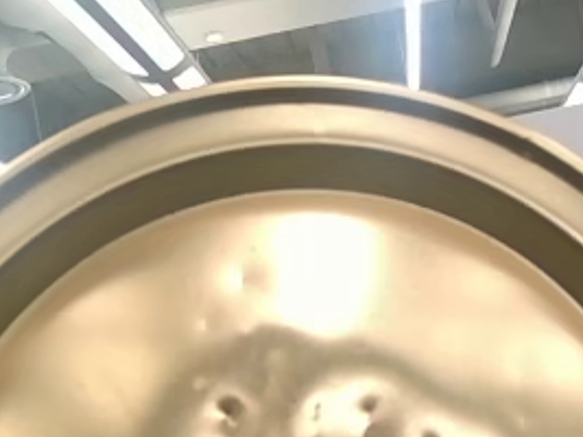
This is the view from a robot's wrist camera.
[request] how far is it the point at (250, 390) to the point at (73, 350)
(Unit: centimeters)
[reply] 3.1cm.
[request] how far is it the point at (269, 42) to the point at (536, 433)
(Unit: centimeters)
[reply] 413.5cm.
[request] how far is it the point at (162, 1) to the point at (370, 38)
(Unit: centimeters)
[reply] 112.7cm.
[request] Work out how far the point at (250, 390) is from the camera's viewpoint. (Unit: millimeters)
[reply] 142mm.
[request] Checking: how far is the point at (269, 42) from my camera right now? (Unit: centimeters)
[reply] 417.9cm.
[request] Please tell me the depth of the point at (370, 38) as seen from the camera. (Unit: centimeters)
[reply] 421.1cm.
